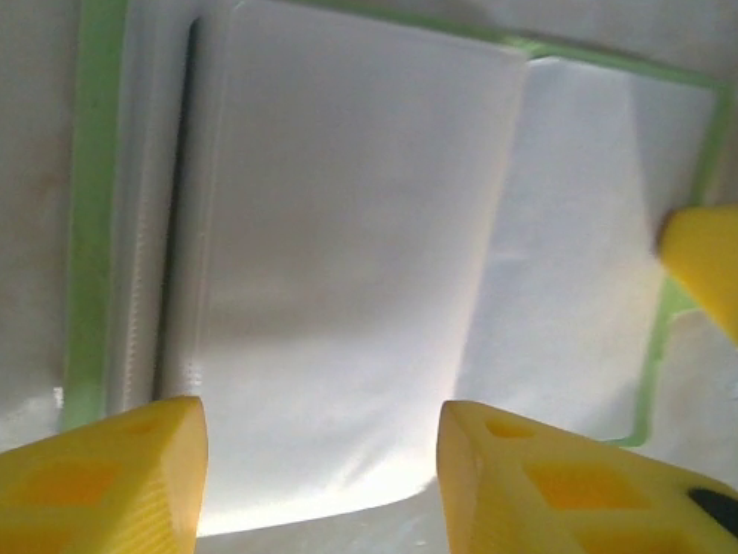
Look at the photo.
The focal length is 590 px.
In the image seen by the wrist camera, must the arm shift upward or downward to aim at the card holder seen at [342, 256]?
1. up 2. down
Answer: 1
How far ahead, along the approach direction, is the card holder seen at [342, 256] from the gripper fingers (mm)?
Answer: 22 mm
